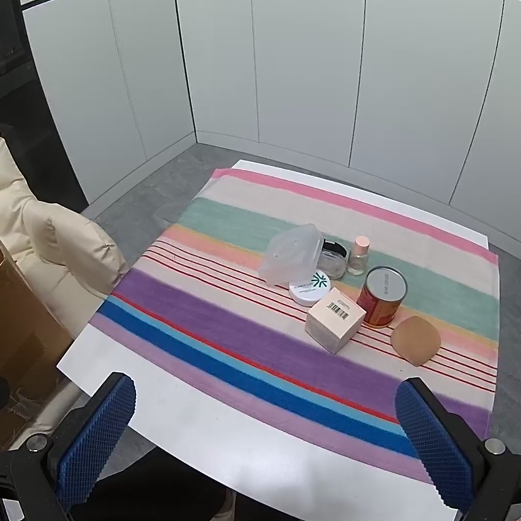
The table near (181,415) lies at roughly 327 mm from the camera.
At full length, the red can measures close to 80 mm.
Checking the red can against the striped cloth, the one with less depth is the red can.
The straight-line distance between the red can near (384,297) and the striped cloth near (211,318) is 218 mm.
